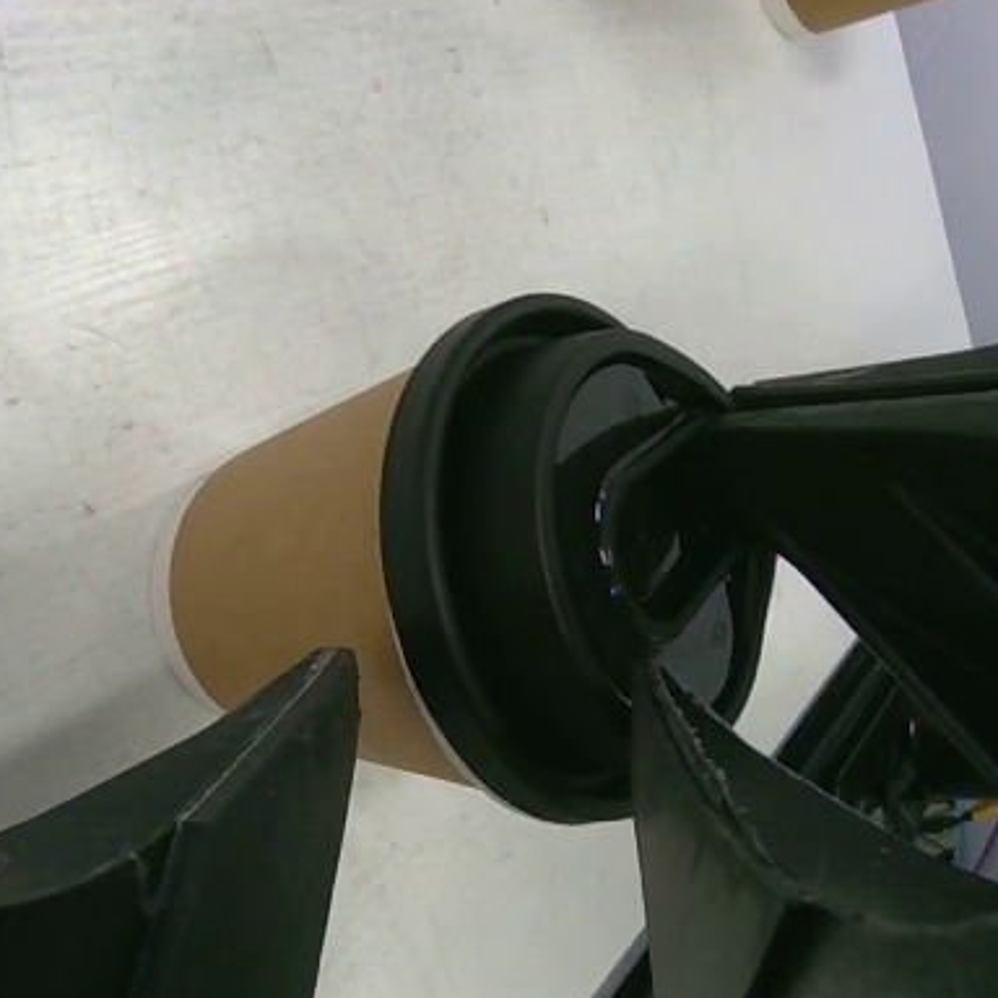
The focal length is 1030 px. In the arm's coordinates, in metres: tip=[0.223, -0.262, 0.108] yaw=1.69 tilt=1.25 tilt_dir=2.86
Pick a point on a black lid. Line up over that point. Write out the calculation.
Black lid: pixel (489, 578)
Spot straight below the gripper: (487, 680)
Error right in the image ≈ -0.006 m
Error up in the image ≈ 0.014 m
Image right, in the arm's axes = (cos(yaw), sin(yaw)) = (cos(1.69), sin(1.69)) = (-0.119, 0.993)
Image up, in the arm's axes = (-sin(yaw), cos(yaw)) = (-0.993, -0.119)
Move = error right × image right + error up × image up = -0.006 × (-0.119, 0.993) + 0.014 × (-0.993, -0.119) = (-0.013, -0.008) m
Target = tip + move = (0.223, -0.262) + (-0.013, -0.008) = (0.210, -0.270) m
Distance to move = √((-0.013)² + (-0.008)²) = 0.015 m
Lined up to begin with (within 0.02 m)? 0.015 < 0.02, so yes
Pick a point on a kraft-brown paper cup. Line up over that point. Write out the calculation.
Kraft-brown paper cup: pixel (289, 578)
Spot straight below the gripper: (487, 680)
Error right in the image ≈ -0.008 m
Error up in the image ≈ 0.018 m
Image right, in the arm's axes = (cos(yaw), sin(yaw)) = (cos(1.69), sin(1.69)) = (-0.119, 0.993)
Image up, in the arm's axes = (-sin(yaw), cos(yaw)) = (-0.993, -0.119)
Move = error right × image right + error up × image up = -0.008 × (-0.119, 0.993) + 0.018 × (-0.993, -0.119) = (-0.017, -0.010) m
Target = tip + move = (0.223, -0.262) + (-0.017, -0.010) = (0.206, -0.272) m
Distance to move = √((-0.017)² + (-0.010)²) = 0.01972 m
Lined up to begin with (within 0.02 m)? 0.01972 < 0.02, so yes
